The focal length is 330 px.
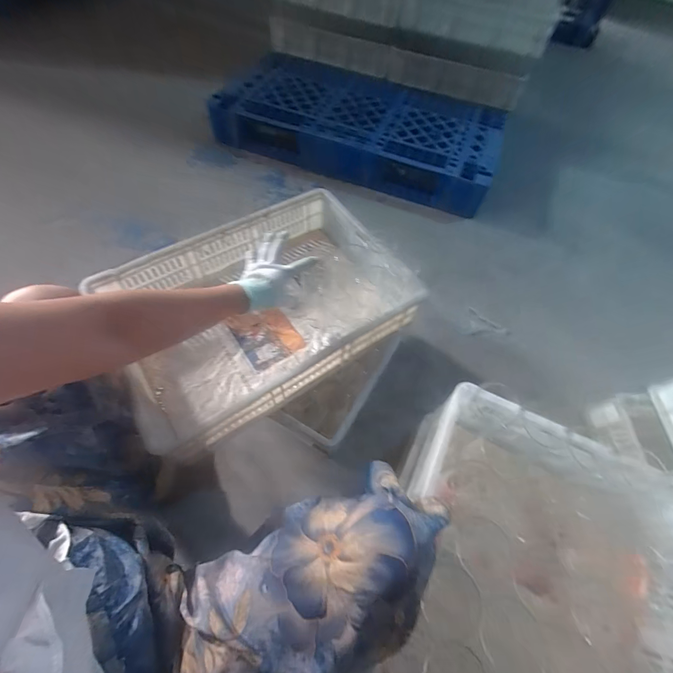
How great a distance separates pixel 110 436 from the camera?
1.575 feet

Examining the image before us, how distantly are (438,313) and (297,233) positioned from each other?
0.51 metres

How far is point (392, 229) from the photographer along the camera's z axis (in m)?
1.27

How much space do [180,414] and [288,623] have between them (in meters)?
0.43

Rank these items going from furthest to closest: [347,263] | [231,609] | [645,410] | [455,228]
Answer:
[455,228] > [645,410] > [347,263] > [231,609]

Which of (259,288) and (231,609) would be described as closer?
(231,609)

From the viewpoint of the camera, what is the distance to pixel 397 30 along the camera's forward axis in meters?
1.37

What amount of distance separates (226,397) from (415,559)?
45.7 centimetres

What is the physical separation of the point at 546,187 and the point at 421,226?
0.78 metres

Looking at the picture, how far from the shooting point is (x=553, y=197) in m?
1.57

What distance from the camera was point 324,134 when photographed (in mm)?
1312

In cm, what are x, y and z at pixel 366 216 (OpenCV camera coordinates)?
(11.7, -47.3, 129.6)

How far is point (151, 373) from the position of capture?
68.0 centimetres

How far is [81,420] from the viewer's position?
445mm

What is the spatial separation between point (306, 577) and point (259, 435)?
49.0cm

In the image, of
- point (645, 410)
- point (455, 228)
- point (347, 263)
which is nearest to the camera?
point (347, 263)

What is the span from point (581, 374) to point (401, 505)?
0.93 metres

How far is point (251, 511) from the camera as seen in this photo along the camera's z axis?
2.400ft

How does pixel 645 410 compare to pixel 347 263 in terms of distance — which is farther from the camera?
pixel 645 410

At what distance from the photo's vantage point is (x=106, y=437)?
0.47 metres

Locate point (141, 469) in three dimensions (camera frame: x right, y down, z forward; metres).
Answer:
(-0.323, 0.220, 0.545)

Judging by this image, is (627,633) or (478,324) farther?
(478,324)

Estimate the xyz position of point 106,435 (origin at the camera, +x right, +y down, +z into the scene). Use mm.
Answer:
(-331, 142, 474)
